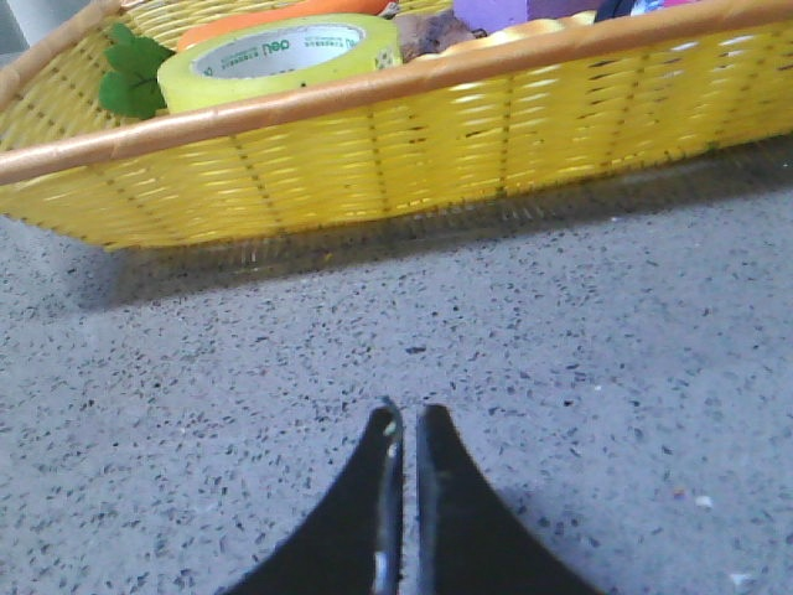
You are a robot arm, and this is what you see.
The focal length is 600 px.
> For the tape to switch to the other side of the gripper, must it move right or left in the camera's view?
right
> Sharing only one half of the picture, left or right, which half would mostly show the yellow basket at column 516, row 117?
right
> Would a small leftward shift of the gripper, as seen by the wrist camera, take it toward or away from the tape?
toward
